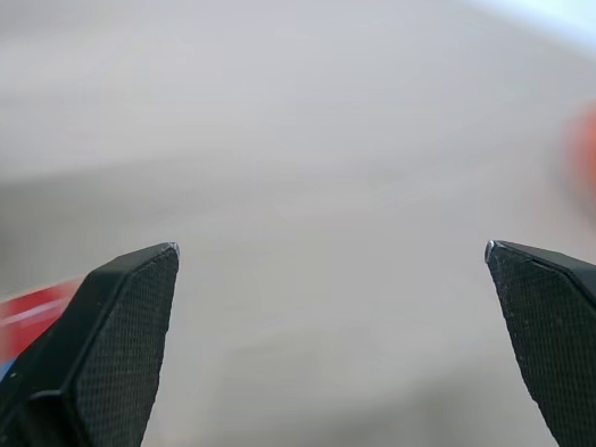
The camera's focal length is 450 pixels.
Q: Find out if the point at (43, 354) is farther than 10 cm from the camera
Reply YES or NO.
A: NO
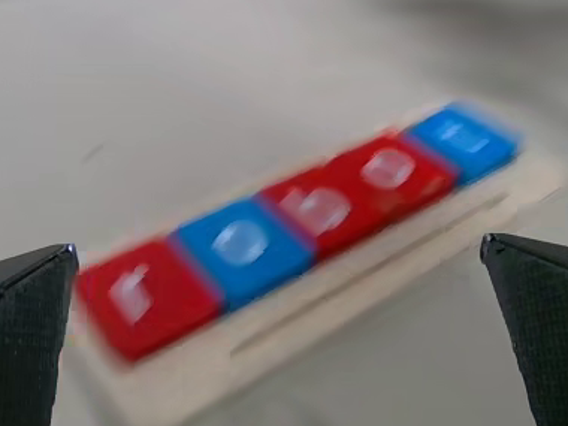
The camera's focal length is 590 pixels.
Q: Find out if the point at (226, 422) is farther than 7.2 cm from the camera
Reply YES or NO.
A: YES
